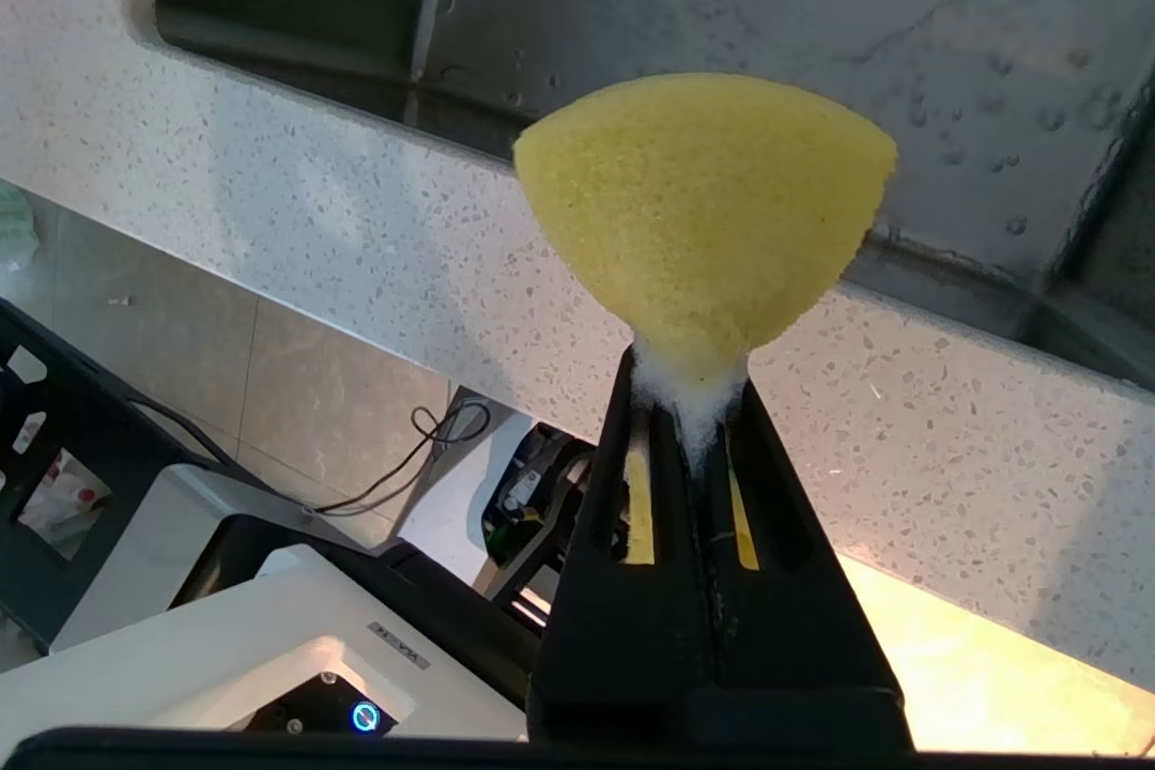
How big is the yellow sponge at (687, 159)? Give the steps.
True size ~ 4.4 cm
Opposite edges: (616, 84), (818, 297)
Size in the image = sqrt((818 - 616)**2 + (297 - 84)**2) = 294 px
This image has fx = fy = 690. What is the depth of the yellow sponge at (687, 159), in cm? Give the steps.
Distance = focal length * true size / size in the image = 690 * 4.4 / 294 = 10.3 cm
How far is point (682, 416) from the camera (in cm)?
10.3
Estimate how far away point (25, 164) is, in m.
0.389
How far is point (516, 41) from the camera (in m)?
0.511
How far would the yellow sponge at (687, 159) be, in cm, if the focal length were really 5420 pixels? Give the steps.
Distance = focal length * true size / size in the image = 5420 * 4.4 / 294 = 81.1 cm
